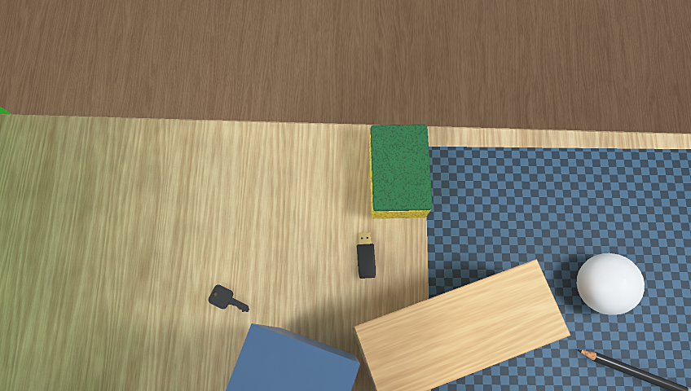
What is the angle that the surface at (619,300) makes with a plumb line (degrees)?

53°.

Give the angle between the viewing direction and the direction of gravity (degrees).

14°.

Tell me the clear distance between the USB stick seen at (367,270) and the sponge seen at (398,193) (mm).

15 millimetres.

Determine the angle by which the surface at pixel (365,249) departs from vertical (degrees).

90°.

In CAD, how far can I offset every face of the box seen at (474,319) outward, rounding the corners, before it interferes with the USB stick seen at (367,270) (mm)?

38 millimetres.

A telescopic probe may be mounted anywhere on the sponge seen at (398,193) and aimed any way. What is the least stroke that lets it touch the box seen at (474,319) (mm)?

77 millimetres.

